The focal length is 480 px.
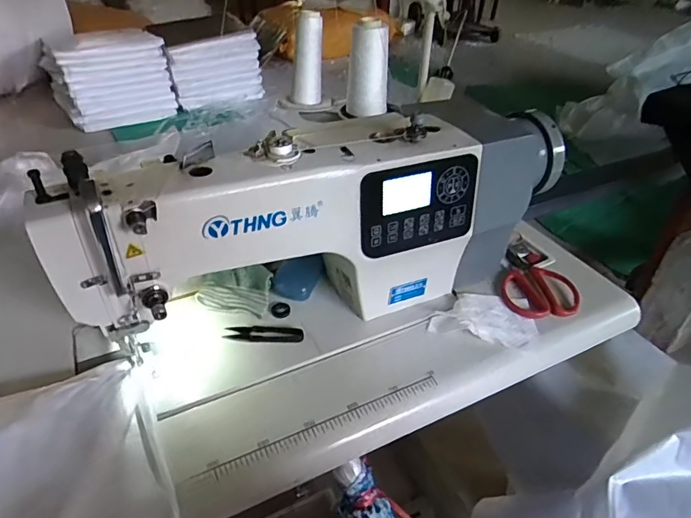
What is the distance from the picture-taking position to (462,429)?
114.3 cm

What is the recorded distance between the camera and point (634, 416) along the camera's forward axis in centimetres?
75.6

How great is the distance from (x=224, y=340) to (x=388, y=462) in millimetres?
767

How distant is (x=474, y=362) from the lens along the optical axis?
606 millimetres

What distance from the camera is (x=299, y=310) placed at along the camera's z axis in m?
0.648

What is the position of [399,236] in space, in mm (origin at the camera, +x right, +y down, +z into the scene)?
(63, -26, 559)

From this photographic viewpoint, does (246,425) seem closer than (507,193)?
Yes

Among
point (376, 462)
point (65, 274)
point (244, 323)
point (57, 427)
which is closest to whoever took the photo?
point (65, 274)

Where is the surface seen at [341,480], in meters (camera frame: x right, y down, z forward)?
(-0.005, 0.306, 0.666)

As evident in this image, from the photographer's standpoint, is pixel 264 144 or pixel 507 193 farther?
pixel 507 193

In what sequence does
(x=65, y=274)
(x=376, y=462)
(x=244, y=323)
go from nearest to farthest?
(x=65, y=274)
(x=244, y=323)
(x=376, y=462)

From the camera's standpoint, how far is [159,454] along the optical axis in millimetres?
470

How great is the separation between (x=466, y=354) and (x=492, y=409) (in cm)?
37.1

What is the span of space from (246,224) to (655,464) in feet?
2.102

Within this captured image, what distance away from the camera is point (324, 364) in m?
0.576

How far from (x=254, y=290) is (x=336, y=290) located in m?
0.113

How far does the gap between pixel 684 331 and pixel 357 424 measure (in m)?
1.349

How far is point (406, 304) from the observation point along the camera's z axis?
2.091 feet

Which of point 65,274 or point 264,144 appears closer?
point 65,274

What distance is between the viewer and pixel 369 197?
519 millimetres

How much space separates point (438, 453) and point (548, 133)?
849 mm

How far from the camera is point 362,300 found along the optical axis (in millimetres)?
612

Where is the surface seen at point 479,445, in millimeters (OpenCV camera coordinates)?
(309, 430, 1112)
